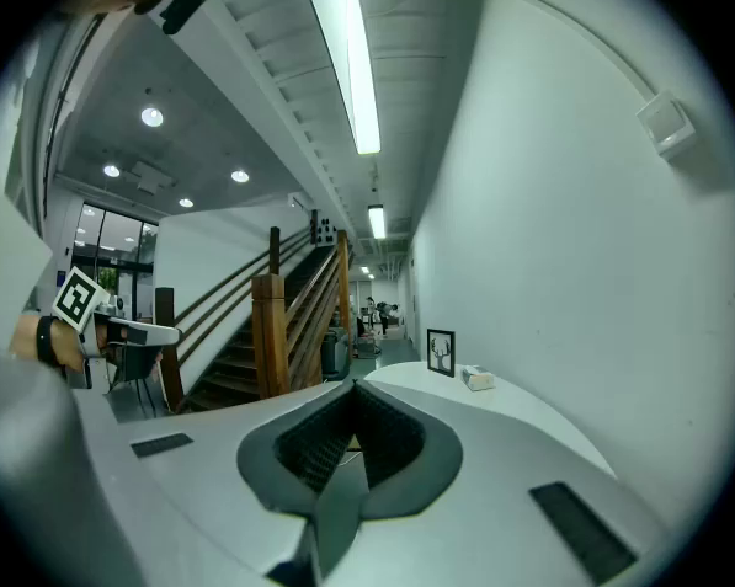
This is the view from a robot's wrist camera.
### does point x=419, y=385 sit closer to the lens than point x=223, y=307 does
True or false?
True.

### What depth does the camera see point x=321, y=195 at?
2.01 meters.

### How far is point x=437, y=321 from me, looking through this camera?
1.89 meters.

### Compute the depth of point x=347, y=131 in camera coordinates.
1.33 meters.

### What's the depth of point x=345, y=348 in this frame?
2.63 meters.

